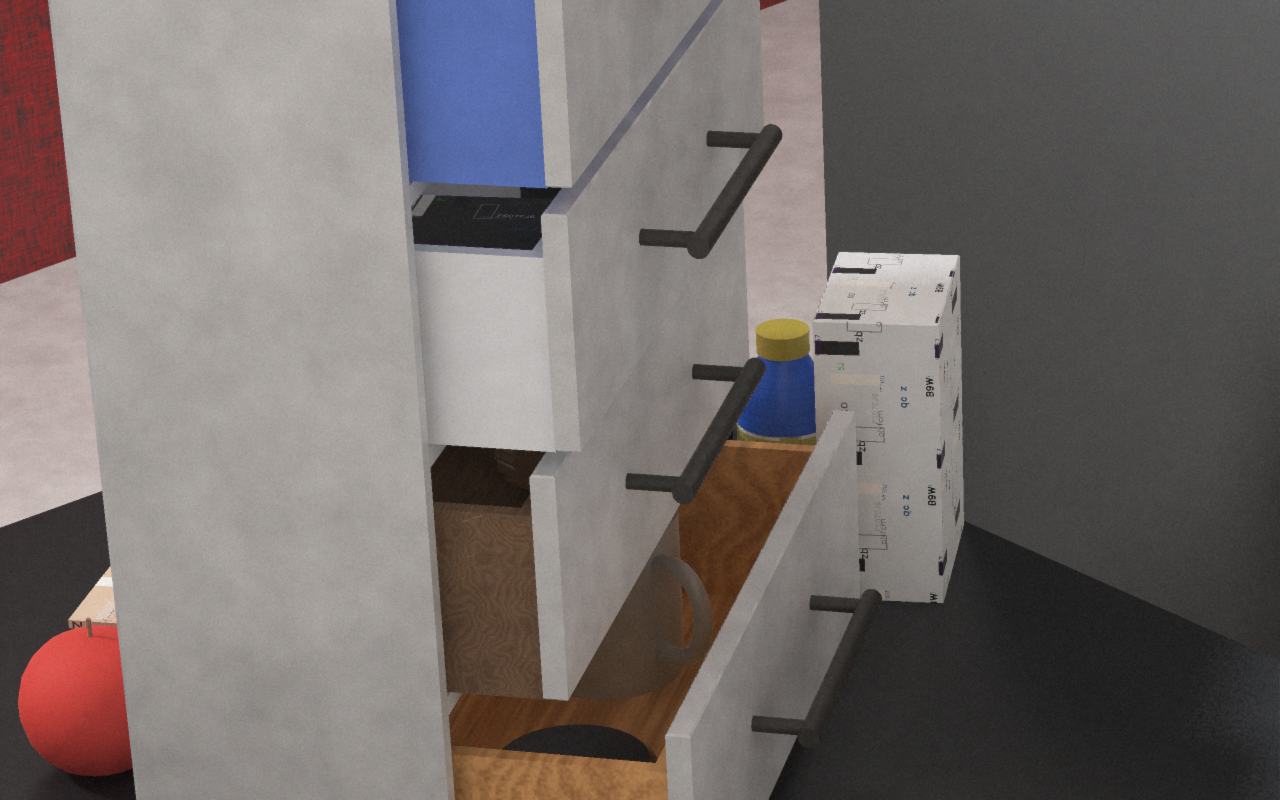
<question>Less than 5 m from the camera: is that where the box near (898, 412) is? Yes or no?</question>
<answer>Yes.</answer>
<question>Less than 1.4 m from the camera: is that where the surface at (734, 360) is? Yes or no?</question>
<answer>No.</answer>
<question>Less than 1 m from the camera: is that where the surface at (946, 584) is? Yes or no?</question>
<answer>No.</answer>
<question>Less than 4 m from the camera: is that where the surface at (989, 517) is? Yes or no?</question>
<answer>Yes.</answer>
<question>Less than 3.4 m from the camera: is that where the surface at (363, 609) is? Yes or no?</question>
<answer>Yes.</answer>
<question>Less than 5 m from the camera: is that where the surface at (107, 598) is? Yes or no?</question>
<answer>Yes.</answer>
